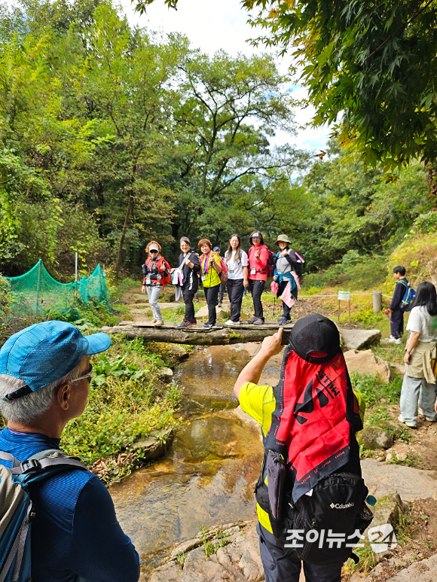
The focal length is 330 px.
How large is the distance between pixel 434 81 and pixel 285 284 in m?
4.72

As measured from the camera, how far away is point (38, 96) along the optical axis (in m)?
7.77

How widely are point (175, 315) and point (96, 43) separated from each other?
1444 centimetres

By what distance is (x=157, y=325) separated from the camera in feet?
25.0

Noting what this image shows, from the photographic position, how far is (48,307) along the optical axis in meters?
7.34

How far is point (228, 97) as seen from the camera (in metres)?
21.4

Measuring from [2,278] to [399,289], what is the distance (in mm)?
8334

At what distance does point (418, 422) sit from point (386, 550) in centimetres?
284

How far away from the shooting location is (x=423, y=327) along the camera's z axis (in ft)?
13.9

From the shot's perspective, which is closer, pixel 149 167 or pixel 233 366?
pixel 233 366

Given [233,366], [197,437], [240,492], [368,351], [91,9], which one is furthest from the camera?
[91,9]

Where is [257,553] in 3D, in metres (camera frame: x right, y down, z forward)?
(0.32, 2.16, 2.68)

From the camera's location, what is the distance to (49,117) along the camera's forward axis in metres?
8.62

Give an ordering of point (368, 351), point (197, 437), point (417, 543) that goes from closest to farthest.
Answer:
point (417, 543)
point (197, 437)
point (368, 351)

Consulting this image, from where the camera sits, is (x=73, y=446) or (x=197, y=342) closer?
(x=73, y=446)

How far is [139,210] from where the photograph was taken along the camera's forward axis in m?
17.5

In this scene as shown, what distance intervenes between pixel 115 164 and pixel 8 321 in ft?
38.6

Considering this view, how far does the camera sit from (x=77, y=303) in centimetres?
875

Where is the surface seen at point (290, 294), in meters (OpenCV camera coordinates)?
(1.48, 0.06, 6.72)

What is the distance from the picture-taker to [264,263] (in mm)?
6656

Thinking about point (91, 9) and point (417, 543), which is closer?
point (417, 543)

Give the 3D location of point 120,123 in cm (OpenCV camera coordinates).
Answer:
(-464, -789, 1538)

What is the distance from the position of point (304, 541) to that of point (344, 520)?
0.70ft
